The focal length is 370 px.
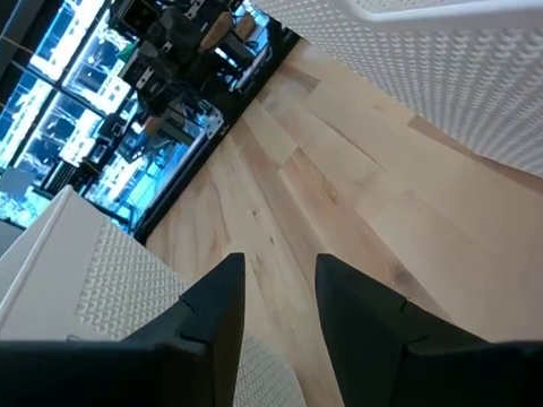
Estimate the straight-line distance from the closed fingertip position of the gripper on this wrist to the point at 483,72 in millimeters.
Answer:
93

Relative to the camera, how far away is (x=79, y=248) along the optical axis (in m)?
0.170

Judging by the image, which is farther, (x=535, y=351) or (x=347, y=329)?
(x=347, y=329)

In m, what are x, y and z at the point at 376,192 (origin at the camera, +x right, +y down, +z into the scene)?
(0.091, -0.009, 0.329)

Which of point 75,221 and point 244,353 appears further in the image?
point 244,353

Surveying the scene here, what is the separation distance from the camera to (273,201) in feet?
1.517

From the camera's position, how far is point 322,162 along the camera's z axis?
16.48 inches

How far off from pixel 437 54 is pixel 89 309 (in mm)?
166

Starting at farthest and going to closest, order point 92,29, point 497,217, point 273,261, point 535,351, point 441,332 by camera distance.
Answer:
1. point 92,29
2. point 273,261
3. point 497,217
4. point 441,332
5. point 535,351

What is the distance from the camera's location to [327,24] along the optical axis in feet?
0.524

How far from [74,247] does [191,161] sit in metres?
0.648

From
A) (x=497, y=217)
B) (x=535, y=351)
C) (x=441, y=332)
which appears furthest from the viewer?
(x=497, y=217)

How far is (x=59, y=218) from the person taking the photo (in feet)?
0.563

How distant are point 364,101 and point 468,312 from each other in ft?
0.869

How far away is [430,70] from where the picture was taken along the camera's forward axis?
0.486 feet

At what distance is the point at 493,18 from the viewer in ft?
0.296

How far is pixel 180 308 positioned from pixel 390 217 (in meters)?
0.257

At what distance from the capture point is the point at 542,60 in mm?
98

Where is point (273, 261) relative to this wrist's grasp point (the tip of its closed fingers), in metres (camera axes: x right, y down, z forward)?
(-0.002, 0.043, 0.287)

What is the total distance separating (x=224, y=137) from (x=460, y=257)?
584 millimetres

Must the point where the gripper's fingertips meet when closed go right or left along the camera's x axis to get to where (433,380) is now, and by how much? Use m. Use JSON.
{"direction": "right", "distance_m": 0.019}

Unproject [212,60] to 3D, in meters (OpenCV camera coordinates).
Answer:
(-0.108, -0.258, 0.656)

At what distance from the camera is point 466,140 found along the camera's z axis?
0.794 ft

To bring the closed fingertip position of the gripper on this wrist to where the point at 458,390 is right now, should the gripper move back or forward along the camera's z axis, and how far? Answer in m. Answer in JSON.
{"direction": "back", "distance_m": 0.063}

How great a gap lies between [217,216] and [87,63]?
12.000 feet

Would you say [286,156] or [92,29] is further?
[92,29]

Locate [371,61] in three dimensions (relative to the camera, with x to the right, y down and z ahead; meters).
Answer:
(0.049, -0.070, 0.183)
